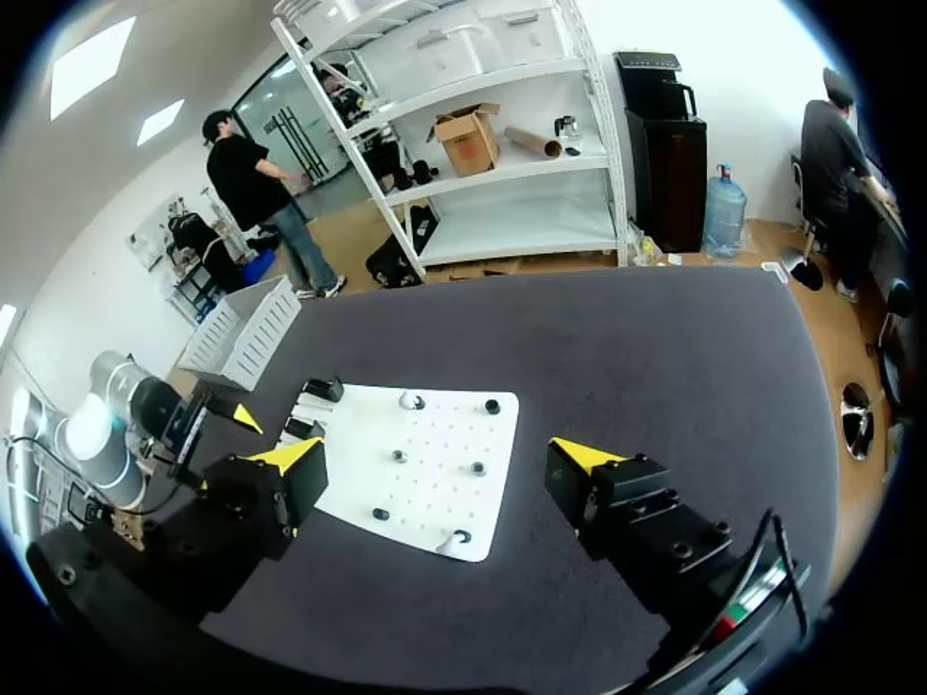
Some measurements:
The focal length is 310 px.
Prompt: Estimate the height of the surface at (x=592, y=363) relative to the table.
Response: Its height is 0.0 centimetres.

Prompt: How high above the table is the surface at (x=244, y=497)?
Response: It's 21.5 centimetres up.

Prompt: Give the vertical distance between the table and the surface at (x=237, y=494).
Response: It's 21.7 centimetres up.

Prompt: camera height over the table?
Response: The camera is at 26.1 centimetres.

